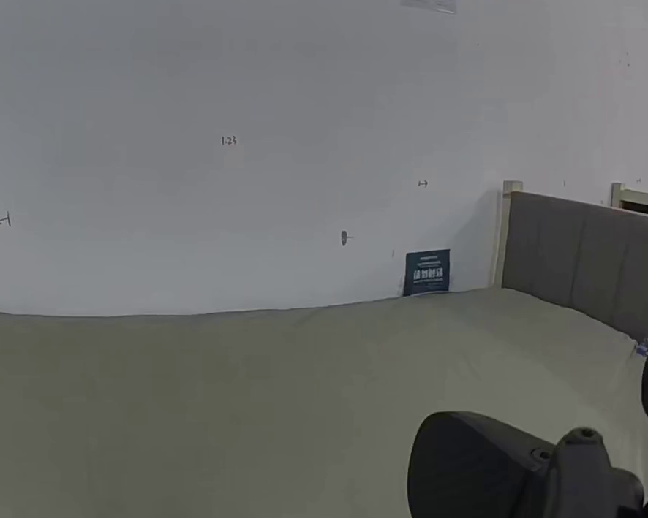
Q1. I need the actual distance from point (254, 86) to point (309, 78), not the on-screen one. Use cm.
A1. Roughly 16.0 cm in a straight line.

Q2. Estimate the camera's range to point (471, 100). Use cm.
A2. Approximately 131.0 cm.

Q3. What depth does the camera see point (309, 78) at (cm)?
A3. 109.9 cm or so.

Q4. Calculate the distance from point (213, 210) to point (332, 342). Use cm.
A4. That's roughly 47.1 cm.

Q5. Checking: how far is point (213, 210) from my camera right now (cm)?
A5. Close to 108.5 cm.

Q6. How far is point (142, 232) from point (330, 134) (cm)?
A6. Close to 59.7 cm.

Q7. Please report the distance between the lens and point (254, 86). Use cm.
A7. Maybe 104.9 cm.

